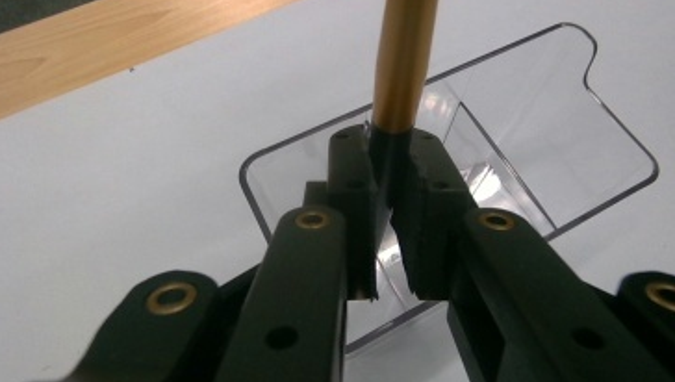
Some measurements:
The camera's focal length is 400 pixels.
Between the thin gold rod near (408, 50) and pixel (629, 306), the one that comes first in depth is pixel (629, 306).
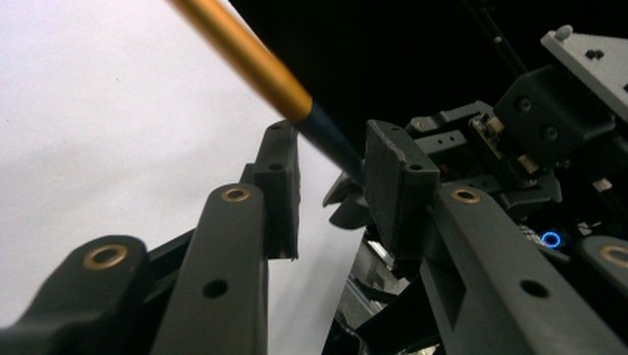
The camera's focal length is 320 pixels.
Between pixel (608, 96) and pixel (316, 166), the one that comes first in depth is pixel (608, 96).
